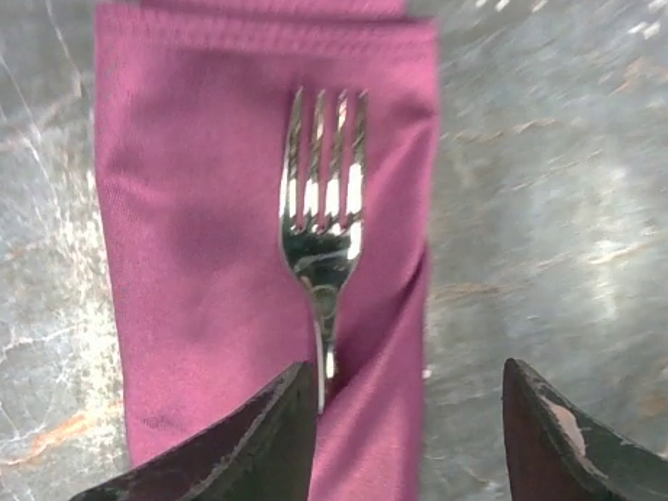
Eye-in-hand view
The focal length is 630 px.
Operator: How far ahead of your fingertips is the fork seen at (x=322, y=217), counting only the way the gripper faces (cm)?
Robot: 5.9 centimetres
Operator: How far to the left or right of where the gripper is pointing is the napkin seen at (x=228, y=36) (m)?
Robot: left: 0.048 metres
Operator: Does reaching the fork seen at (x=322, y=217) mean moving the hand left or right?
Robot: left
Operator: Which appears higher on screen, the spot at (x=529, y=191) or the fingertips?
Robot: the spot at (x=529, y=191)
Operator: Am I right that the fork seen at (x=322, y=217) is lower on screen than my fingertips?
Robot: no
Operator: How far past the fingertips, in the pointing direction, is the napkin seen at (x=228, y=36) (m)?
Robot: 0.080 metres
